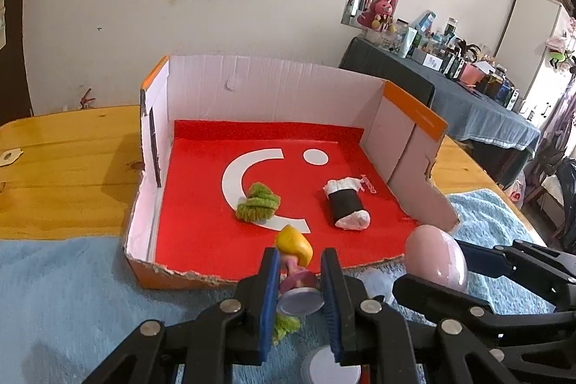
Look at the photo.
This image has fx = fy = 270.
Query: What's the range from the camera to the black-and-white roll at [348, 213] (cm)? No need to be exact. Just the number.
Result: 25
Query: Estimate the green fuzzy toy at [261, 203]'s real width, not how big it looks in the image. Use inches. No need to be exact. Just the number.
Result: 1
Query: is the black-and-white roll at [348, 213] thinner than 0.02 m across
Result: no
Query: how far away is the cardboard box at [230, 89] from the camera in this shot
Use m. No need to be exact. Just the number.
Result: 0.29
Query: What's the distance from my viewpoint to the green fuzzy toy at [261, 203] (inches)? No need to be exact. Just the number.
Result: 9
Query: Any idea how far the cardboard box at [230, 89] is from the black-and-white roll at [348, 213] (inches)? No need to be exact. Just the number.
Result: 8
